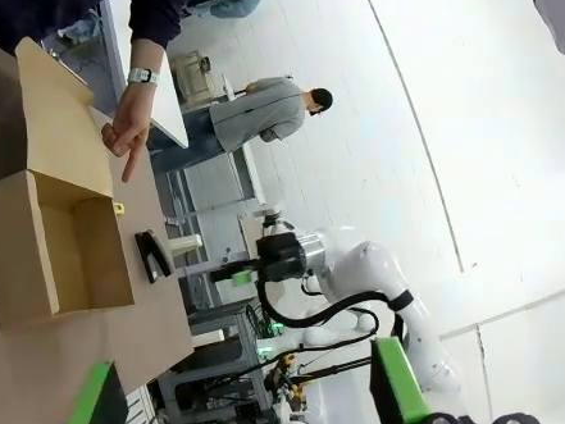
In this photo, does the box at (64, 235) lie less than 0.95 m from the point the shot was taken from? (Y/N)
Y

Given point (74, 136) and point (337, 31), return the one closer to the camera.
point (74, 136)

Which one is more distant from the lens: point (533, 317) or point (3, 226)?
point (533, 317)

